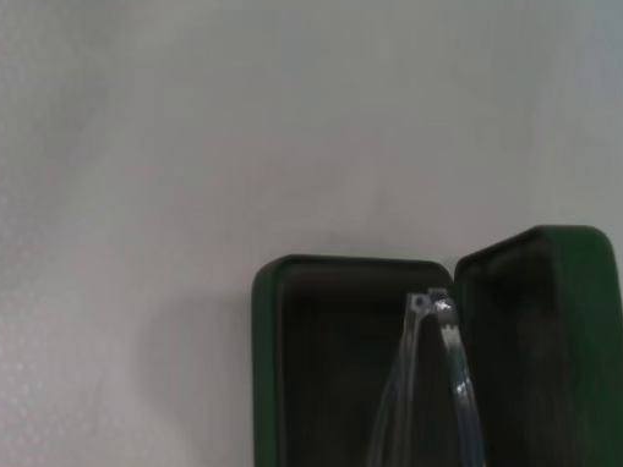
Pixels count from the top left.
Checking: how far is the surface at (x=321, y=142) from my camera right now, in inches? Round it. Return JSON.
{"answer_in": 10}
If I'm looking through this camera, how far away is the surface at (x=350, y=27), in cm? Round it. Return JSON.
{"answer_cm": 27}
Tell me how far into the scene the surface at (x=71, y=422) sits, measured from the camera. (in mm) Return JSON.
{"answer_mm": 191}
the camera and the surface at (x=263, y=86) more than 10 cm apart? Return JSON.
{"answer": true}
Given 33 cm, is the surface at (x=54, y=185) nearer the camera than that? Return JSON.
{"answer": true}
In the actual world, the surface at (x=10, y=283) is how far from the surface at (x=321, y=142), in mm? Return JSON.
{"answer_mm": 110}
